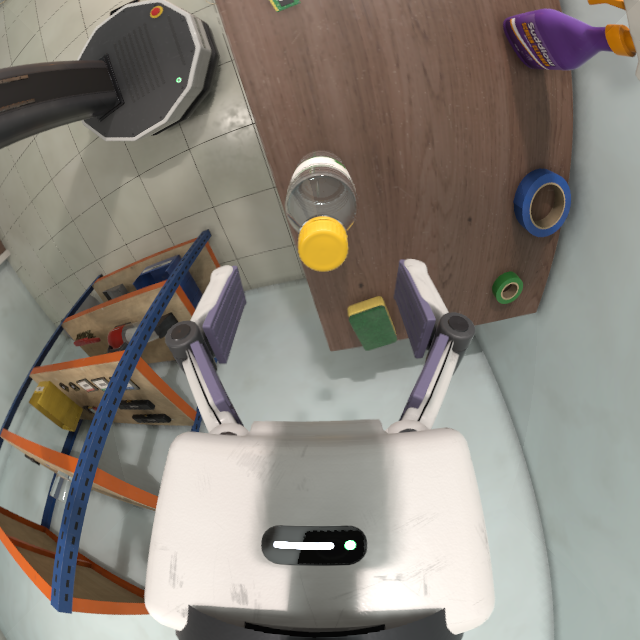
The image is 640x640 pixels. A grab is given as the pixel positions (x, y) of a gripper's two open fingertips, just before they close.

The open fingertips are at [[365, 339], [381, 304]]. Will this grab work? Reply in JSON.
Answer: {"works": false, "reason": "too_narrow"}

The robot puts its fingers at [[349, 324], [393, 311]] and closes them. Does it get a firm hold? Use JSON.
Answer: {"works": true}

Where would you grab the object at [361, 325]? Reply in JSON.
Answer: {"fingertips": [[350, 328], [394, 314]]}

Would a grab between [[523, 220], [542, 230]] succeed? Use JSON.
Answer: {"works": false, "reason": "too_narrow"}

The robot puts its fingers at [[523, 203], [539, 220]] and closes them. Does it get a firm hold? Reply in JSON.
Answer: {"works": false, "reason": "too_narrow"}

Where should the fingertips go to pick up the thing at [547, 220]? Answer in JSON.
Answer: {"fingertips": [[523, 234], [534, 214]]}

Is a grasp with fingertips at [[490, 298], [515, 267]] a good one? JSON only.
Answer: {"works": true}

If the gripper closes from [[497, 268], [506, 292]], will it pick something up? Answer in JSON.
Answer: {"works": false, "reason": "finger_hits_object"}

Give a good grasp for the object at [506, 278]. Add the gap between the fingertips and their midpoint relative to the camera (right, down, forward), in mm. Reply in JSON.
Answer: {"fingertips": [[490, 299], [522, 272]], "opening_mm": 82, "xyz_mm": [352, -64, 436]}

